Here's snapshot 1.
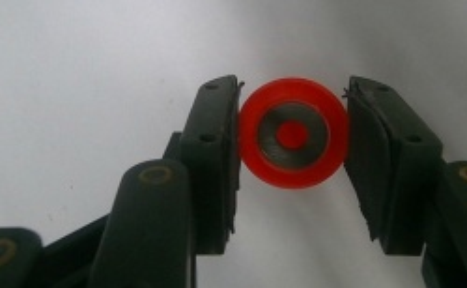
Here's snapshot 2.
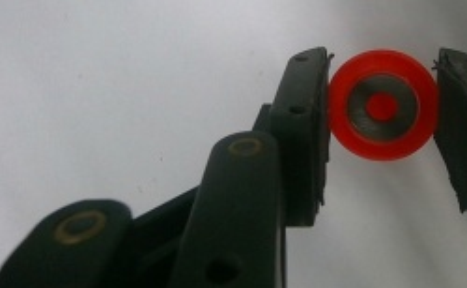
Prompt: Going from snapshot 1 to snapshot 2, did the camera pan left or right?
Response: left

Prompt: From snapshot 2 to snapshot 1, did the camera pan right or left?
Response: right

